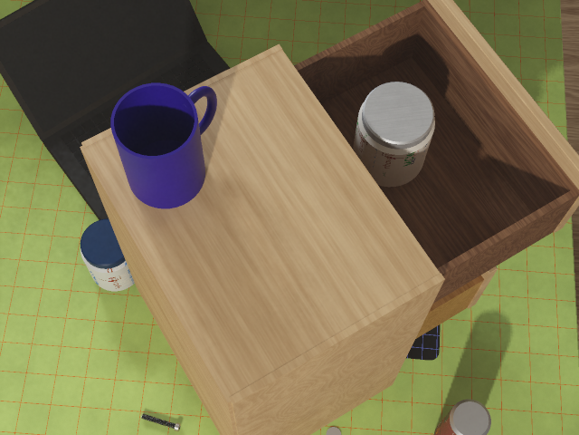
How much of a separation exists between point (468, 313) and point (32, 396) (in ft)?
2.098

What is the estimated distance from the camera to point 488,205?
3.647 ft

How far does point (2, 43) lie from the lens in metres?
1.371

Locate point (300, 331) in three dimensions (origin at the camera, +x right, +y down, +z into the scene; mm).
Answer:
(11, 110, 898)

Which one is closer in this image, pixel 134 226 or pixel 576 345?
pixel 134 226

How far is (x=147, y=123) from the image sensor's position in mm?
936

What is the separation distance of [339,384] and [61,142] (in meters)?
0.639

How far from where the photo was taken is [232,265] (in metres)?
0.925

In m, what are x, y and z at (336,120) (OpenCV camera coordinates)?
(0.058, -0.120, 1.154)

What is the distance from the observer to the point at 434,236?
1094 mm

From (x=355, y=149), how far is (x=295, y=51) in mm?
501

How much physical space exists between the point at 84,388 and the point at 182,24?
597 mm

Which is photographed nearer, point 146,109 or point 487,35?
point 146,109

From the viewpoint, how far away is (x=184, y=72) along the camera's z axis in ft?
4.970

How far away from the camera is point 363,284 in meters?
0.919

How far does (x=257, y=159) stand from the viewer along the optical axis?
97.2 cm

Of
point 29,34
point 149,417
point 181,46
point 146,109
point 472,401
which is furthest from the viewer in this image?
point 181,46
